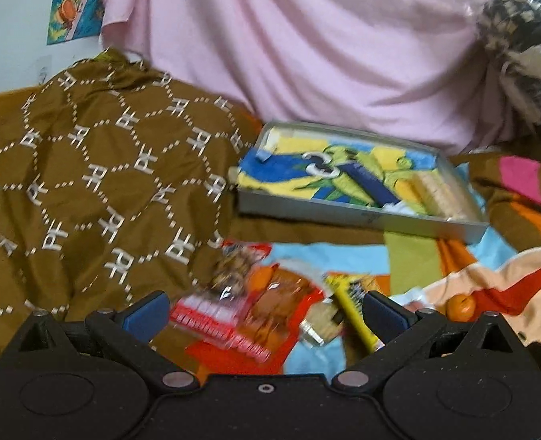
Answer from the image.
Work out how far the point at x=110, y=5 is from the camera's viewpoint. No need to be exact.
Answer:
Approximately 429 millimetres
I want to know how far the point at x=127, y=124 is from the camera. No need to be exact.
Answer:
Approximately 346 millimetres
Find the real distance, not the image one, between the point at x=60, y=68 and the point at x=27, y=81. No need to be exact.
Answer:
Approximately 139 millimetres
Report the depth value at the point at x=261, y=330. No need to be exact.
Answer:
Approximately 238 millimetres
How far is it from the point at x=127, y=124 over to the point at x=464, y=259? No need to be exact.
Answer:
Approximately 475 millimetres
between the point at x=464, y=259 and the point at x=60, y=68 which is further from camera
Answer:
The point at x=60, y=68
